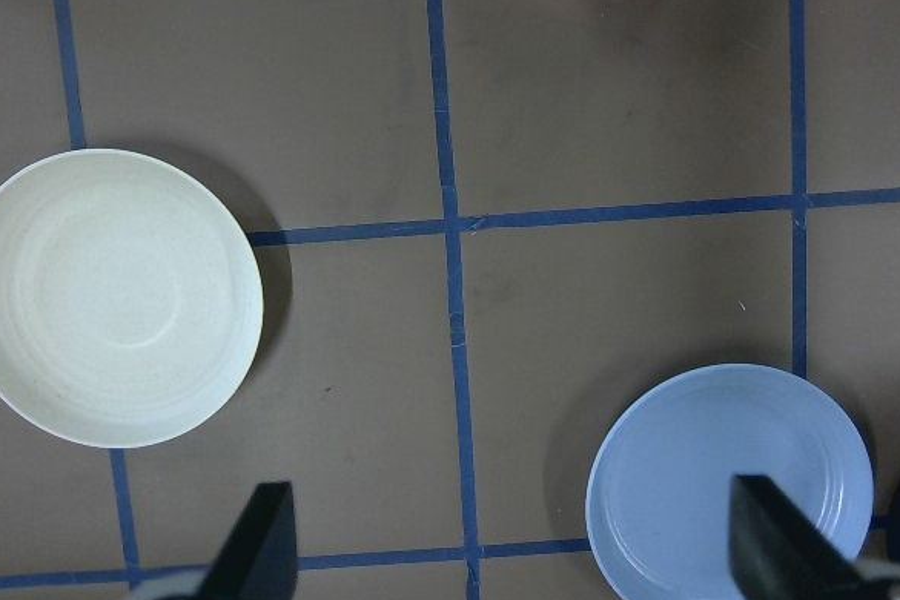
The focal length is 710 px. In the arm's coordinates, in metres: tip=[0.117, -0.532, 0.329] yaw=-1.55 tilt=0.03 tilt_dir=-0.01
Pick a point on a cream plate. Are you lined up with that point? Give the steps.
Cream plate: pixel (111, 298)
Spot straight below the gripper: (473, 289)
Offset right in the image ≈ -0.248 m
Offset up in the image ≈ -0.003 m
Image right, in the arm's axes = (cos(yaw), sin(yaw)) = (cos(-1.55), sin(-1.55)) = (0.021, -1.000)
Image up, in the arm's axes = (-sin(yaw), cos(yaw)) = (1.000, 0.021)
Move = offset right × image right + offset up × image up = -0.248 × (0.021, -1.000) + (-0.003) × (1.000, 0.021) = (-0.008, 0.248) m
New position = tip + move = (0.117, -0.532) + (-0.008, 0.248) = (0.109, -0.284) m
Distance to move = √((-0.008)² + 0.248²) = 0.248 m
Lined up (within 0.02 m)? 0.248 ≥ 0.02, so no
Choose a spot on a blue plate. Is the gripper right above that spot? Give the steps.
Blue plate: pixel (716, 422)
Spot straight below the gripper: (473, 289)
Offset right in the image ≈ 0.171 m
Offset up in the image ≈ -0.099 m
Image right, in the arm's axes = (cos(yaw), sin(yaw)) = (cos(-1.55), sin(-1.55)) = (0.021, -1.000)
Image up, in the arm's axes = (-sin(yaw), cos(yaw)) = (1.000, 0.021)
Move = offset right × image right + offset up × image up = 0.171 × (0.021, -1.000) + (-0.099) × (1.000, 0.021) = (-0.095, -0.173) m
New position = tip + move = (0.117, -0.532) + (-0.095, -0.173) = (0.022, -0.705) m
Distance to move = √((-0.095)² + (-0.173)²) = 0.197 m
Lined up (within 0.02 m)? 0.197 ≥ 0.02, so no
